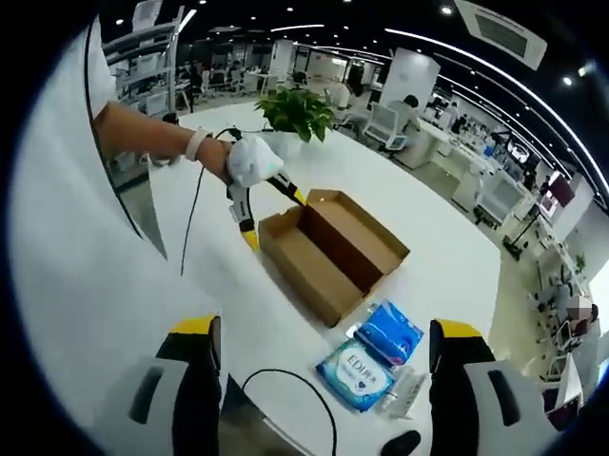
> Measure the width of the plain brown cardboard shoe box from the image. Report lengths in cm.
Best guess: 30.1 centimeters.
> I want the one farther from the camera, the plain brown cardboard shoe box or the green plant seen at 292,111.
The green plant is further away.
